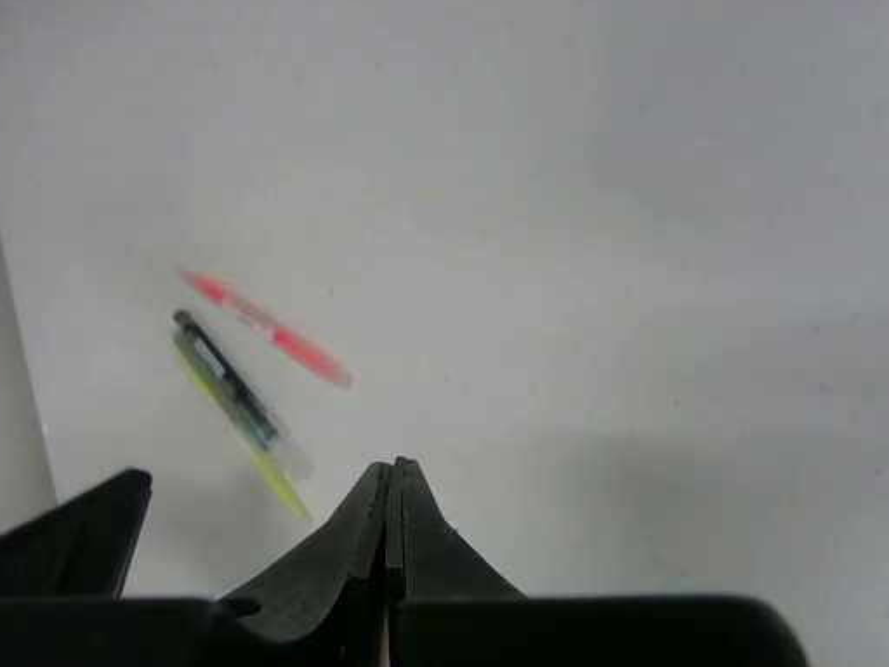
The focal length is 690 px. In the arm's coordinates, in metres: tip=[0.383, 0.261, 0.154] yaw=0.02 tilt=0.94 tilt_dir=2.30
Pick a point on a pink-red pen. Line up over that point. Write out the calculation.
Pink-red pen: at (296, 346)
Spot straight below the gripper: (646, 383)
Gap right in the picture ≈ -0.193 m
Gap up in the picture ≈ -0.003 m
Picture right, in the arm's axes = (cos(yaw), sin(yaw)) = (cos(0.02), sin(0.02)) = (1.000, 0.020)
Picture up, in the arm's axes = (-sin(yaw), cos(yaw)) = (-0.020, 1.000)
Move = gap right × picture right + gap up × picture up = -0.193 × (1.000, 0.020) + (-0.003) × (-0.020, 1.000) = (-0.193, -0.007) m
Goal = tip + move = (0.383, 0.261) + (-0.193, -0.007) = (0.190, 0.254) m
Length of the move = √((-0.193)² + (-0.007)²) = 0.193 m
Already lined up (within 0.02 m)? 0.193 ≥ 0.02, so no
